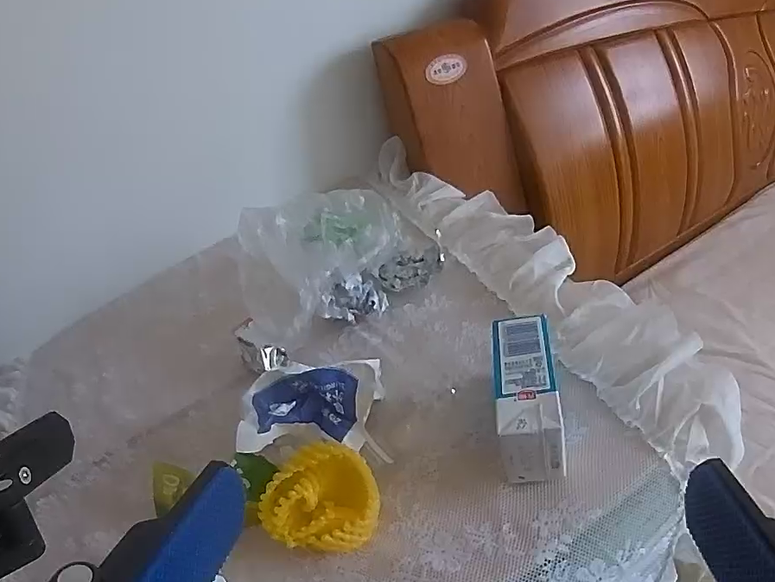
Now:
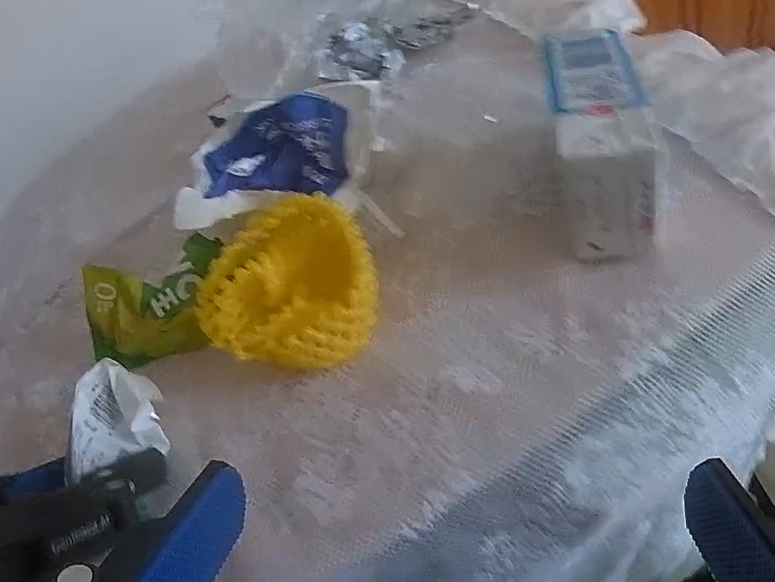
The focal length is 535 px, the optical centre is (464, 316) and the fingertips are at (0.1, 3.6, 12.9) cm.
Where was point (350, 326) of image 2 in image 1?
[363, 529]
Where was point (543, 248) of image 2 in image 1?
[488, 475]
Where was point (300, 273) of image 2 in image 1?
[329, 493]
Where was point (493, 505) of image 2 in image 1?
out of view
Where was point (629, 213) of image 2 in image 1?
[543, 460]
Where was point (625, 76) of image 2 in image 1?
[546, 363]
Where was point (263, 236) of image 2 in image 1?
[306, 470]
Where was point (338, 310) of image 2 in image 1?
[357, 521]
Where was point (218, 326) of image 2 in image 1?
[275, 525]
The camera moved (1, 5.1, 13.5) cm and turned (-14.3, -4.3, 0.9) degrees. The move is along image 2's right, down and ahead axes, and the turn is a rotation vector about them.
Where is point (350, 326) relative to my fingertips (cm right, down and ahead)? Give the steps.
Match in image 1: (363, 529)
Lens distortion: too large to triangulate
Depth by eye ≈ 22.5 cm
Right of the camera = (x - centre x) · depth / focal length = (350 - 464) · 22.5 / 535 = -4.8 cm
Down from the camera = (y - centre y) · depth / focal length = (326 - 316) · 22.5 / 535 = 0.4 cm
From the fingertips = (right, down, depth) - fingertips = (-4.8, 0.4, 22.5) - (0.1, 3.6, 12.9) = (-4.9, -3.2, 9.6) cm
Between the fingers? no
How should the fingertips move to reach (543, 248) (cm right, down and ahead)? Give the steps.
Match in image 1: (488, 475)
Lens distortion: too large to triangulate
Depth by eye ≈ 25.7 cm
Right of the camera = (x - centre x) · depth / focal length = (543 - 464) · 25.7 / 535 = 3.8 cm
Down from the camera = (y - centre y) · depth / focal length = (248 - 316) · 25.7 / 535 = -3.3 cm
From the fingertips = (right, down, depth) - fingertips = (3.8, -3.3, 25.7) - (0.1, 3.6, 12.9) = (3.7, -6.9, 12.8) cm
Between the fingers? no
